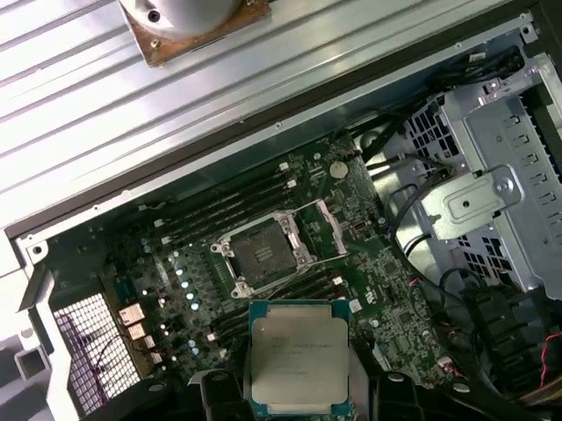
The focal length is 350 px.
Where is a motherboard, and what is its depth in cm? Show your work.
Location: (291, 230)
Edge pixels: (131, 353), (394, 255)
Apparent size = √((394 - 131)² + (353 - 255)²) = 281 px
Physical size ≈ 30.0 cm
Distance from the camera = focal length × physical size / apparent size = 350 × 30.0 / 281 = 37.4 cm
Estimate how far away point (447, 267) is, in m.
0.403
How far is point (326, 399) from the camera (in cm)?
15.2
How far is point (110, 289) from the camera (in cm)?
36.5
